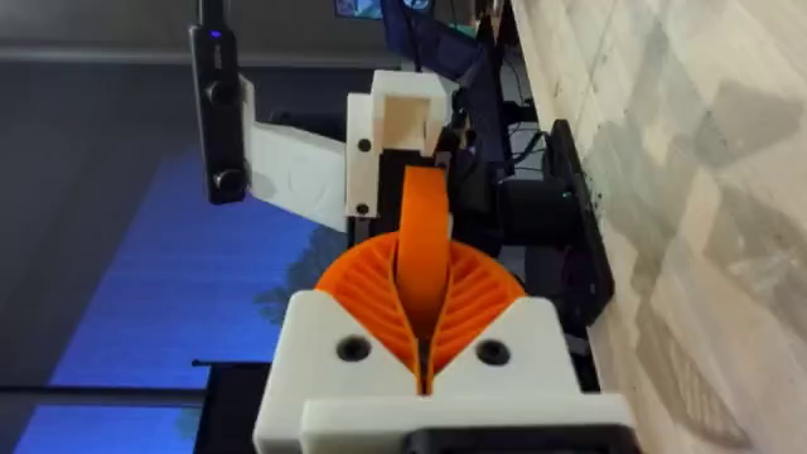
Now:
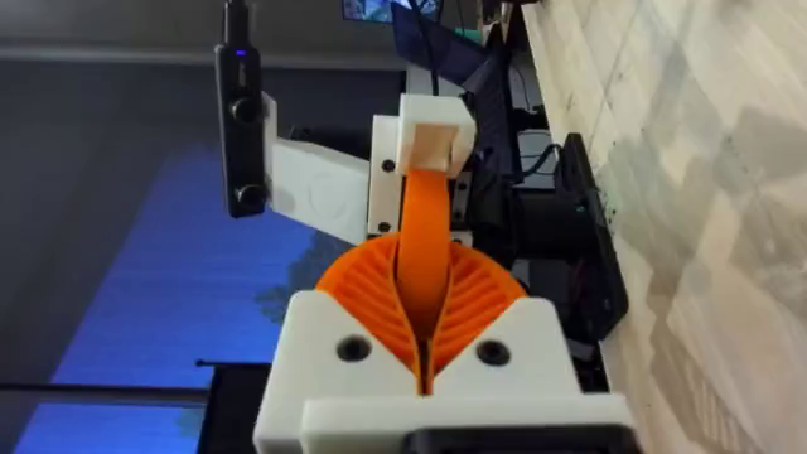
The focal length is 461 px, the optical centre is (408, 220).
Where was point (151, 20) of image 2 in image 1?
[144, 20]
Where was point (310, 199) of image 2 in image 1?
[289, 185]
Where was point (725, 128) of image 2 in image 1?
[705, 102]
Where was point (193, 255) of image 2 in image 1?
[189, 255]
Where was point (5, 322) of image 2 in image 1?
[1, 325]
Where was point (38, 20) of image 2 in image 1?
[30, 22]
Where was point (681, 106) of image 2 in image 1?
[662, 84]
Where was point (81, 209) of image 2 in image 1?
[76, 211]
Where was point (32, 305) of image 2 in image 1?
[28, 308]
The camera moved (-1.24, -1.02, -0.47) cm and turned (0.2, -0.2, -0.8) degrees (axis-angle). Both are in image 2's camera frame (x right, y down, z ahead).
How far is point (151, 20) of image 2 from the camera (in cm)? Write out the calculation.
In image 1: (144, 20)
Lens distortion: small
Corrected for the turn = (144, 20) rotated by (-0.2, 0.2, 0.8) degrees = (149, 19)
Disparity in x = 149 − 151 = -2 px, too small to triangulate
Depth ≈ 327.3 cm
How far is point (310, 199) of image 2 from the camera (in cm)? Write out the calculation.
In image 1: (289, 185)
Lens distortion: small
Corrected for the turn = (289, 185) rotated by (-0.2, 0.2, 0.8) degrees = (291, 185)
Disparity in x = 291 − 310 = -19 px
Pixels from centre = 291 − 408 = -117 px
Depth = (focal length × move right − pixels from centre × move ahead) / disparity = (461 × (-1.24) − (-117) × (-0.47)) / (-19) = (-571.64 − 54.99) / (-19) = -626.63 / (-19) = 33.0 cm
